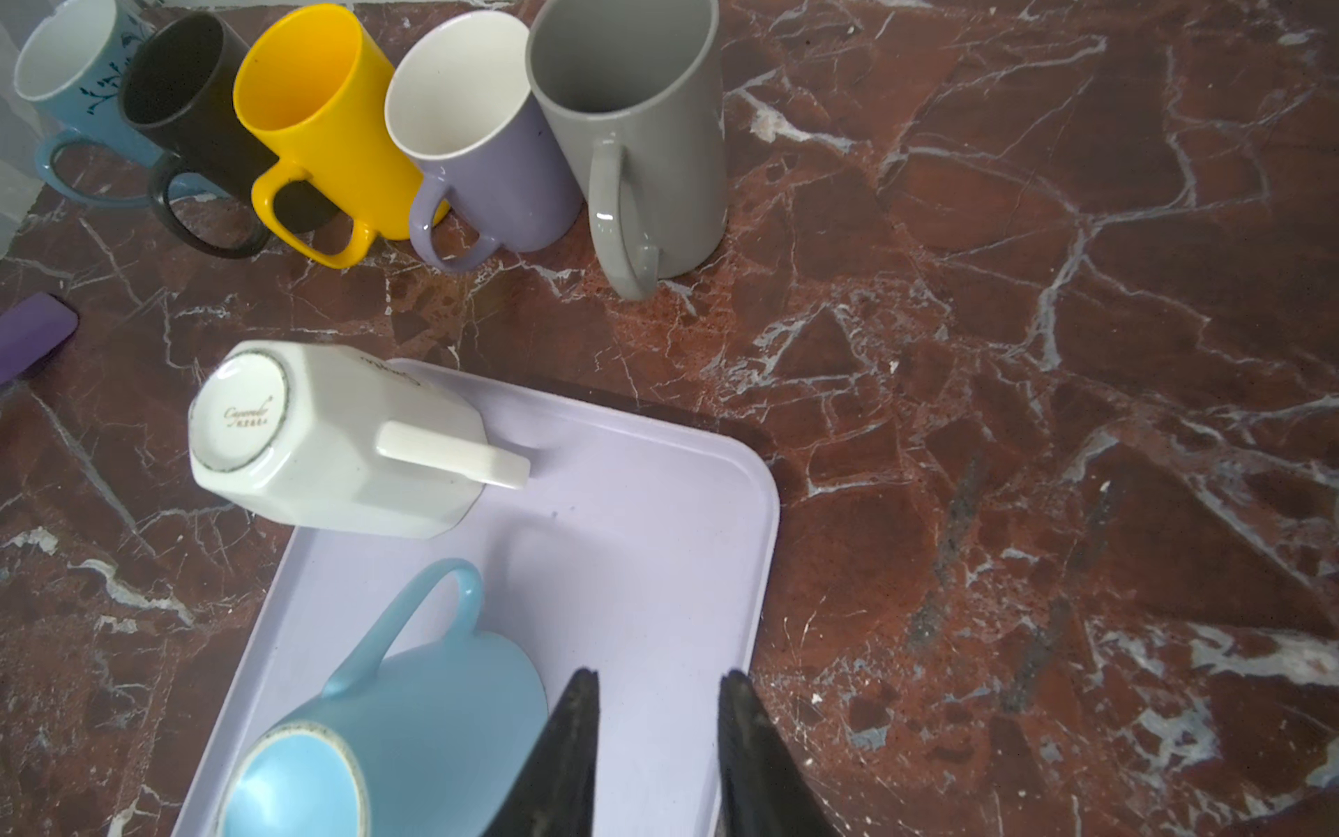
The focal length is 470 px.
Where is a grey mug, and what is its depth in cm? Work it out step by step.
Pixel: (621, 59)
Opposite edges: (563, 151), (723, 145)
Size in the image = sqrt((723 - 563)^2 + (151 - 145)^2) = 160 px
Actual size: about 7.3 cm
Distance = focal length * actual size / size in the image = 470 * 7.3 / 160 = 21.4 cm
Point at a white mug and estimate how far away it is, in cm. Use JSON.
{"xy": [328, 440], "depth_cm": 18.4}
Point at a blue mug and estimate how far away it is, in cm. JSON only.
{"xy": [397, 757], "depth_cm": 16.0}
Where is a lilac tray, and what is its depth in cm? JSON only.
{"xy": [621, 556], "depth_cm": 25.0}
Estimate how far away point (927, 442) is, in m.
0.235
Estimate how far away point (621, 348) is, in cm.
28.3
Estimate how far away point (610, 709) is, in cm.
23.4
